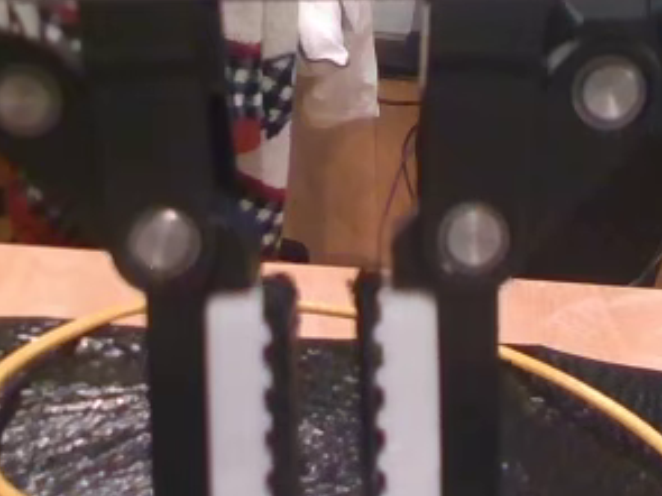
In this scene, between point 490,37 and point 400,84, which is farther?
point 400,84

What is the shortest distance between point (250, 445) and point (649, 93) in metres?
0.052

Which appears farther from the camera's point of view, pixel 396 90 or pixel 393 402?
pixel 396 90

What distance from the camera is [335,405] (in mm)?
542

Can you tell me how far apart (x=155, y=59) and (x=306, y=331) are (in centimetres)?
55.5

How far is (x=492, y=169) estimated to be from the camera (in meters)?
0.133

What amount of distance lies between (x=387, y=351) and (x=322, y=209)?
1.929 m

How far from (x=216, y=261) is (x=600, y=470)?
0.417 metres

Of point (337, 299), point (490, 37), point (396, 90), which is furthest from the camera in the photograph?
point (396, 90)

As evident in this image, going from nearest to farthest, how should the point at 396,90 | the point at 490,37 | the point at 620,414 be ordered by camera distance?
the point at 490,37 < the point at 620,414 < the point at 396,90

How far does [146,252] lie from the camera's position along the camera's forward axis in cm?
13.6

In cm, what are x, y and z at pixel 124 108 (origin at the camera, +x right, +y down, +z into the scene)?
(-2.0, -1.3, 13.2)

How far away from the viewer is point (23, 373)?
0.535 meters

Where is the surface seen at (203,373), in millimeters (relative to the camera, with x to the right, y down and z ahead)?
(-13, 13, 138)

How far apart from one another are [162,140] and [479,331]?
0.119 ft

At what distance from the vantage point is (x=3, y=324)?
557 mm

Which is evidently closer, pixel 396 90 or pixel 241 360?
pixel 241 360

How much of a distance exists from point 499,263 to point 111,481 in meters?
0.382

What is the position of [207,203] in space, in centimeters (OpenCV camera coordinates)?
(-1.2, -0.4, 13.4)

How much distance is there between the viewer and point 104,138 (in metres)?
0.133

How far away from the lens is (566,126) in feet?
0.432

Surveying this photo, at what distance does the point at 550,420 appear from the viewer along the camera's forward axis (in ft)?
1.794

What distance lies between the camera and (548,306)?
28.55 inches
